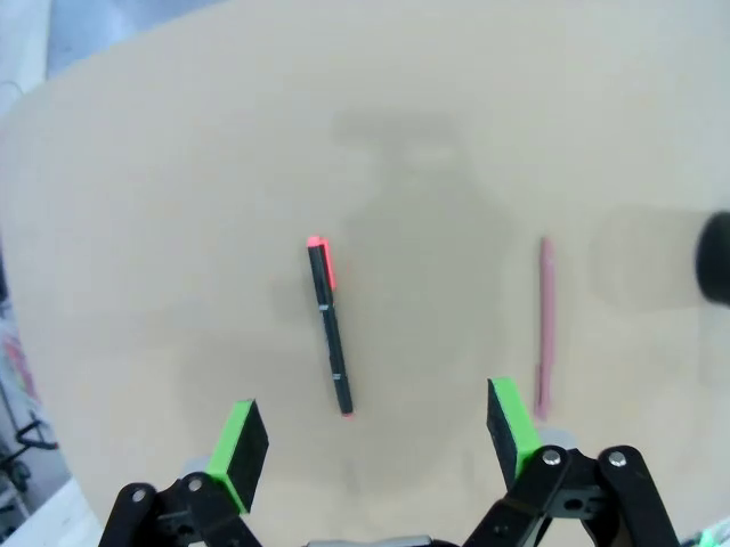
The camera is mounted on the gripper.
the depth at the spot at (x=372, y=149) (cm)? 27.4
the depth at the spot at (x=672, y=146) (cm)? 25.4
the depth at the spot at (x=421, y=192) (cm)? 27.7
